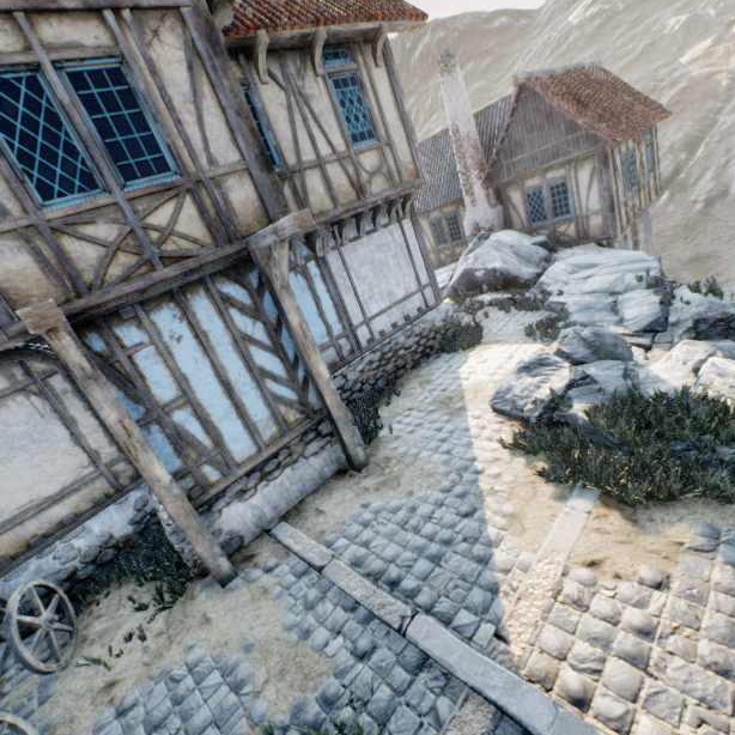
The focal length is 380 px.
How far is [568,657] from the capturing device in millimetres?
3210

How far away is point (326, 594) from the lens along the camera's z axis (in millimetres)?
4615

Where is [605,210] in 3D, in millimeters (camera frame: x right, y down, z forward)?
(8307, -5503, 13515)

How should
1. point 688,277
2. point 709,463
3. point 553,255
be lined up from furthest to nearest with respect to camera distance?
point 688,277
point 553,255
point 709,463

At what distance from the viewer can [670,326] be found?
285 inches

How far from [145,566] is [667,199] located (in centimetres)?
4294

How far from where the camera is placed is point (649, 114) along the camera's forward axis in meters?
15.0

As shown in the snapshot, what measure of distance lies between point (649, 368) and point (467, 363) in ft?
11.9

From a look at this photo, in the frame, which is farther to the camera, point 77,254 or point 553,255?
point 553,255

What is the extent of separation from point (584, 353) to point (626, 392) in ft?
5.27

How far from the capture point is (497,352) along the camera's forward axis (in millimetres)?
8899

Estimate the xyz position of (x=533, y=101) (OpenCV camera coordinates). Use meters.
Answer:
(5.68, -9.12, 13.24)

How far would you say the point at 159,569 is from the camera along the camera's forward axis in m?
6.01

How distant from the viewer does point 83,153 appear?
432 cm

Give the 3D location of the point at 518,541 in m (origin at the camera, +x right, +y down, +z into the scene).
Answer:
(1.71, 1.97, 4.34)

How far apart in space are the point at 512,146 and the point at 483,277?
18.6 feet

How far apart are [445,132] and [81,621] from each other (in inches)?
843

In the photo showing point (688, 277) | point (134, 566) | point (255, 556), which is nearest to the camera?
point (255, 556)

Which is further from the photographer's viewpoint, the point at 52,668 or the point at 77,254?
the point at 52,668

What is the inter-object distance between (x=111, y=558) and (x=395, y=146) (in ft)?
32.0

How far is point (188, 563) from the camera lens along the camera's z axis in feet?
18.0

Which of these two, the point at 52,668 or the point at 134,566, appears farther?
the point at 134,566

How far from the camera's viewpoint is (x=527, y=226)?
51.1 feet
